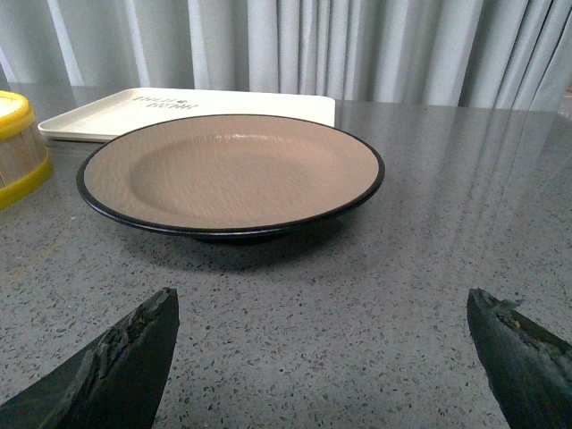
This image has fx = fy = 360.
- How far sideways must you move the gripper to be aligned with the plate seen at [217, 176]?
- 6.8 cm to the left
- How far off is the plate seen at [217, 176] from whoever took this picture?
- 30.6 cm
